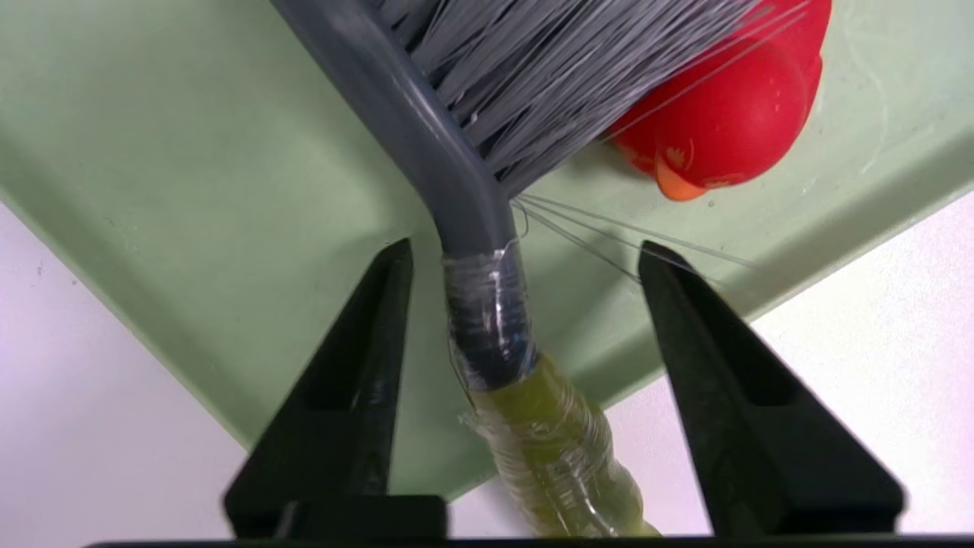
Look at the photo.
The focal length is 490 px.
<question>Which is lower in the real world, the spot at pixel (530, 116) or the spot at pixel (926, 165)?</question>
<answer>the spot at pixel (926, 165)</answer>
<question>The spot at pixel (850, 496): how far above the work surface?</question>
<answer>about 0.081 metres</answer>
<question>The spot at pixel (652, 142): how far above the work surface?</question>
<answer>about 0.025 metres</answer>
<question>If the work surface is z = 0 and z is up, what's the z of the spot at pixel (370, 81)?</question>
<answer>about 0.039 metres</answer>
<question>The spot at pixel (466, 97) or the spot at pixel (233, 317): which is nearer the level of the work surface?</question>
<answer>the spot at pixel (233, 317)</answer>
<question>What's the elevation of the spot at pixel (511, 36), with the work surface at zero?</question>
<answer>about 0.031 metres</answer>
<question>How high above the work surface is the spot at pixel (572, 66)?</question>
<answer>about 0.032 metres</answer>
